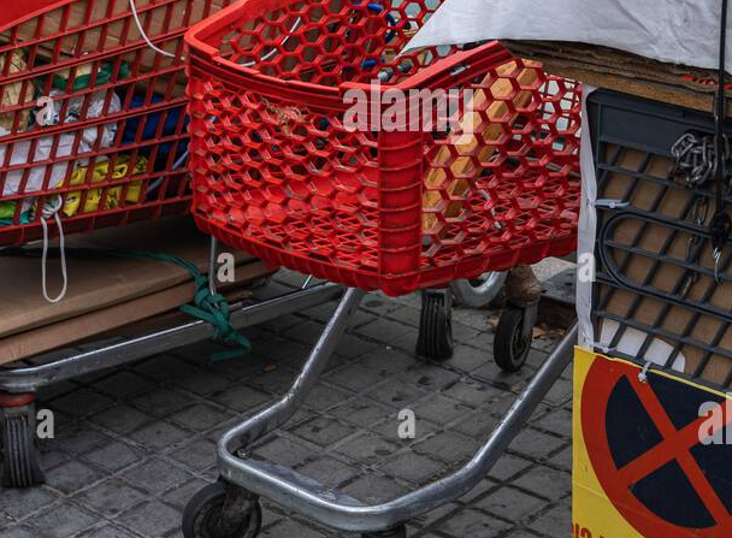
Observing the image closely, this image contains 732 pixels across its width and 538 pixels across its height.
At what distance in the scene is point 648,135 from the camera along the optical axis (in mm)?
2839

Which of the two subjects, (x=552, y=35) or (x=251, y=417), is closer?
(x=552, y=35)

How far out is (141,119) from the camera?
404 centimetres

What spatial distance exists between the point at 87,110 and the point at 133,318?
58 centimetres

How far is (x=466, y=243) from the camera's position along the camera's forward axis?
11.6 ft

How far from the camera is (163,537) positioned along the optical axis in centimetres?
389

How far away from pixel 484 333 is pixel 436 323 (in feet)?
0.95

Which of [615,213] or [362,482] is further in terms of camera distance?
[362,482]

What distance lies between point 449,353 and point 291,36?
3.96 ft

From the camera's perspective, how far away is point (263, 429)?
3807mm

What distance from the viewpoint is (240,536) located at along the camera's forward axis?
149 inches

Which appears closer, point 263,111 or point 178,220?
point 263,111

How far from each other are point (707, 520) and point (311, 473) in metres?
1.43

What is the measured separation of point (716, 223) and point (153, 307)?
1.88 m

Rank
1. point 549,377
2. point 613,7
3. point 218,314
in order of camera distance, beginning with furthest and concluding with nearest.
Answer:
point 218,314, point 549,377, point 613,7

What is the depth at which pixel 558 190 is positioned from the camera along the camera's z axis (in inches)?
143

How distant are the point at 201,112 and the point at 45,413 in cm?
100

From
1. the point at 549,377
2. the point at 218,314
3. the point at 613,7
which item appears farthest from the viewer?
the point at 218,314

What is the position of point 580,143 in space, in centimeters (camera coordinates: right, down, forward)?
(38, -22, 293)

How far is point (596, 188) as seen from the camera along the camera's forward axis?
2944 millimetres

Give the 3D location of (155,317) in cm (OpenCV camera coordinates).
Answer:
(-54, 12, 432)

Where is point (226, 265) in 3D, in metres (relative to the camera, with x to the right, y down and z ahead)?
(-0.35, -0.01, 4.23)

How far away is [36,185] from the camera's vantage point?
12.9ft
